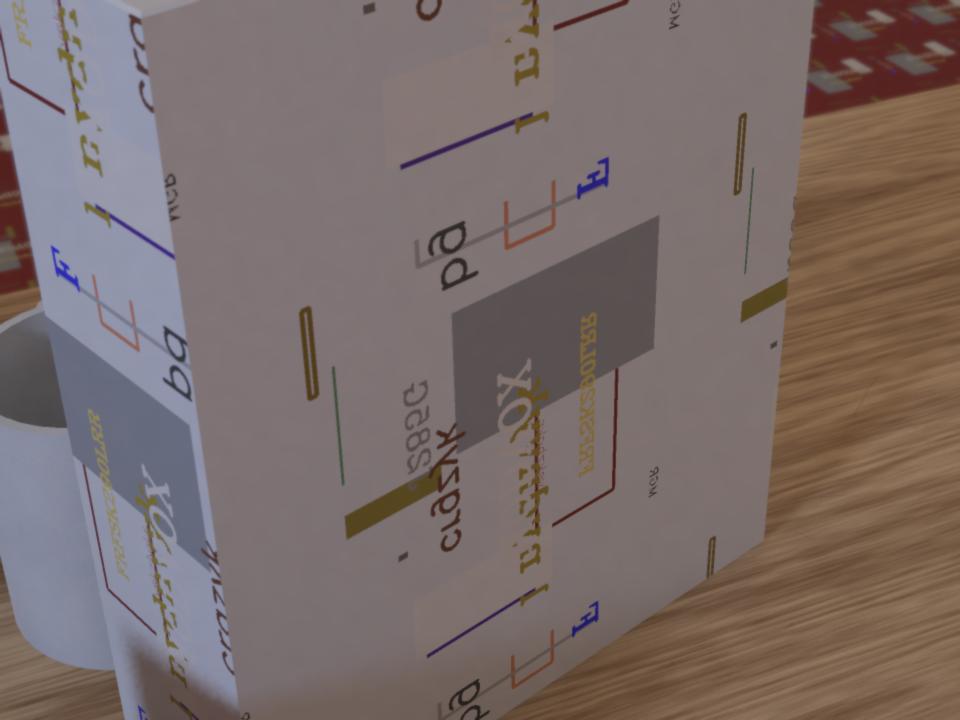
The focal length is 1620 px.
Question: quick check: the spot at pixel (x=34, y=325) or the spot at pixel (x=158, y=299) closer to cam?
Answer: The spot at pixel (x=158, y=299), by the look of it.

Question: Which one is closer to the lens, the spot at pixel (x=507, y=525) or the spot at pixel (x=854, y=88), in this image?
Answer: Closer: the spot at pixel (x=507, y=525)

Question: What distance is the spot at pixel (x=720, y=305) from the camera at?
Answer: Estimated at 40.6 centimetres.

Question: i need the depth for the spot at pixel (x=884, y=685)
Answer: About 42.1 centimetres from the camera.

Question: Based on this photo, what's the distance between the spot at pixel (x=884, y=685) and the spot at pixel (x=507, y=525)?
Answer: The distance is about 11.6 centimetres.

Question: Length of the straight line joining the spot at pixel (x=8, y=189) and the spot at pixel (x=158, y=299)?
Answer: 217.3 centimetres

